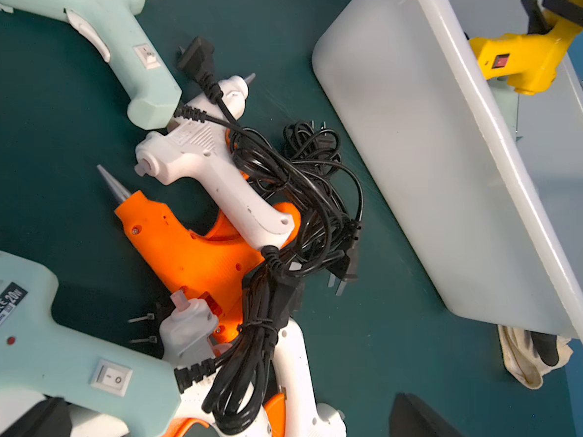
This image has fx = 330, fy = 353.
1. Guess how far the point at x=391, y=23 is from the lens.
10.0 inches
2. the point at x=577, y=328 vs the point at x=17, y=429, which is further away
The point at x=577, y=328
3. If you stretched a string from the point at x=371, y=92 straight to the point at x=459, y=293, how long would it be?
8.6 inches
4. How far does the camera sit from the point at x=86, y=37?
7.2 inches
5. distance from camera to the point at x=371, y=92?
11.8 inches
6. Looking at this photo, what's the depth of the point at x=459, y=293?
15.1 inches
